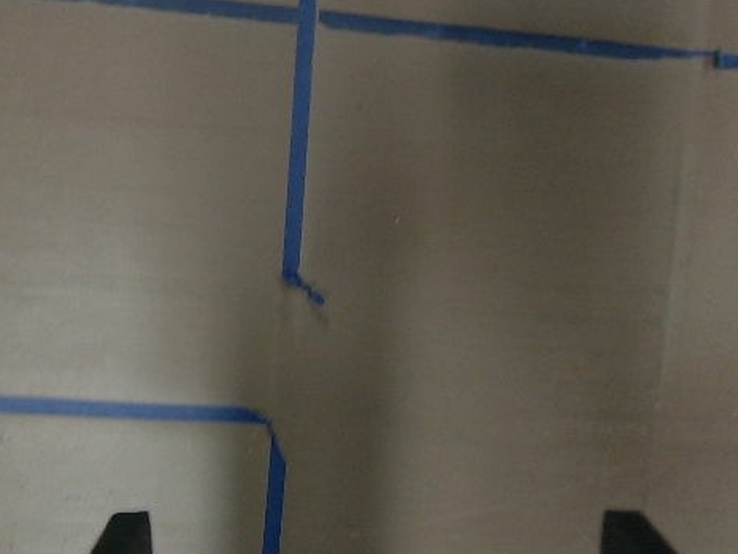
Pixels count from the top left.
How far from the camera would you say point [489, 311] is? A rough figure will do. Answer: approx. 0.46 m
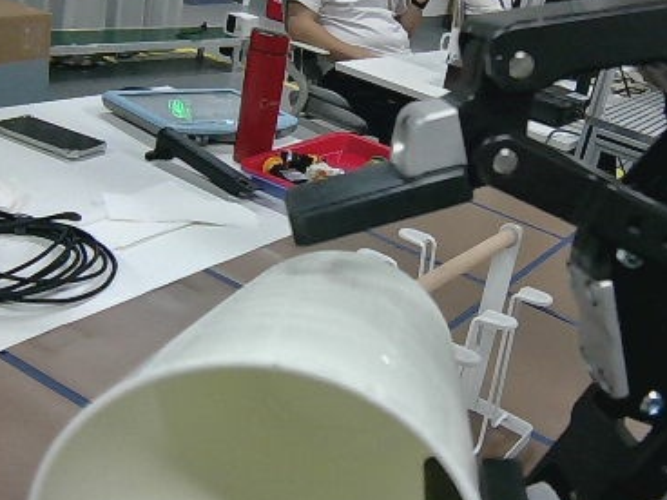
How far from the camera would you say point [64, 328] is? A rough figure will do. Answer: approx. 0.75 m
